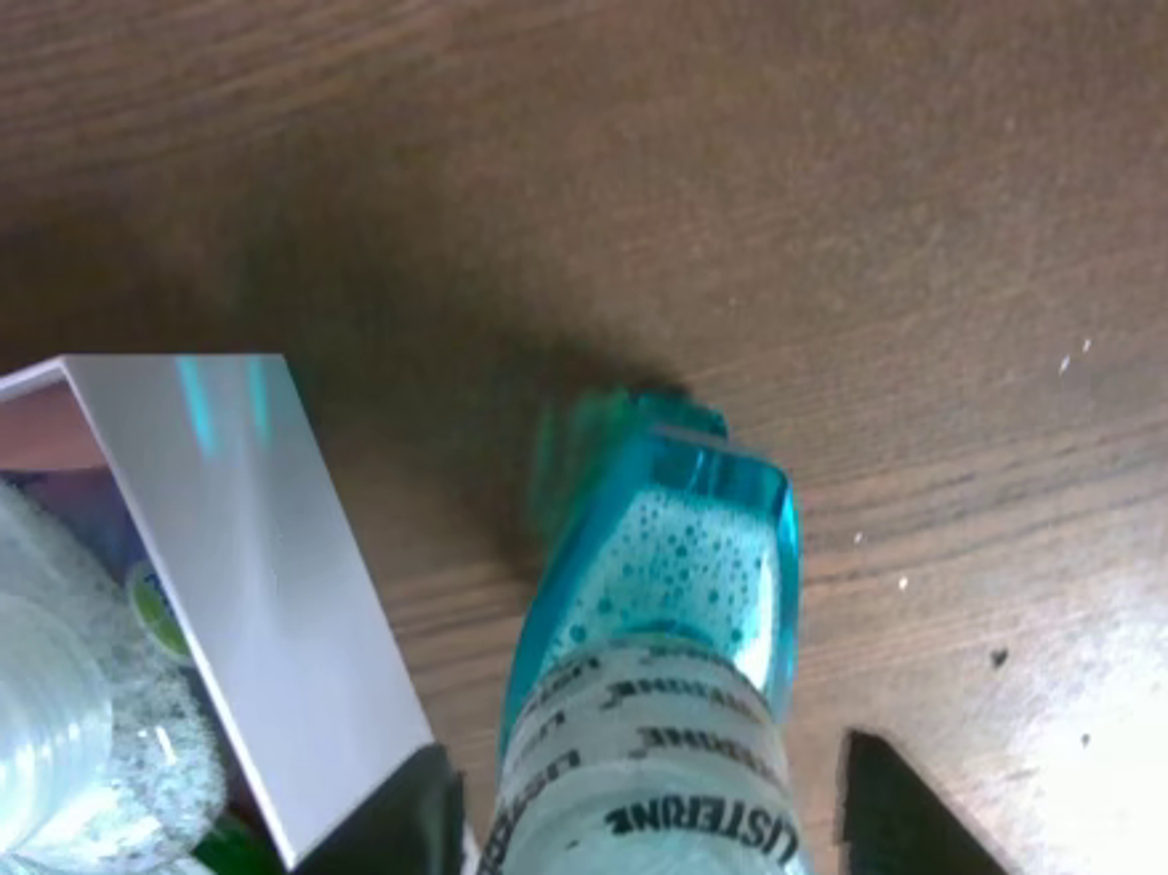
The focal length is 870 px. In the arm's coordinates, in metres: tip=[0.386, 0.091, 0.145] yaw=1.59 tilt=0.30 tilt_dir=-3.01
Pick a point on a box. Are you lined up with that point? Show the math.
Box: pixel (187, 421)
Going straight down, the gripper lands at: (613, 793)
Gap right in the image ≈ -0.094 m
Gap up in the image ≈ 0.034 m
Image right, in the arm's axes = (cos(yaw), sin(yaw)) = (cos(1.59), sin(1.59)) = (-0.019, 1.000)
Image up, in the arm's axes = (-sin(yaw), cos(yaw)) = (-1.000, -0.019)
Move = gap right × image right + gap up × image up = -0.094 × (-0.019, 1.000) + 0.034 × (-1.000, -0.019) = (-0.032, -0.095) m
Target = tip + move = (0.386, 0.091) + (-0.032, -0.095) = (0.354, -0.004) m
Distance to move = √((-0.032)² + (-0.095)²) = 0.100 m
Lined up (within 0.02 m)? 0.100 ≥ 0.02, so no
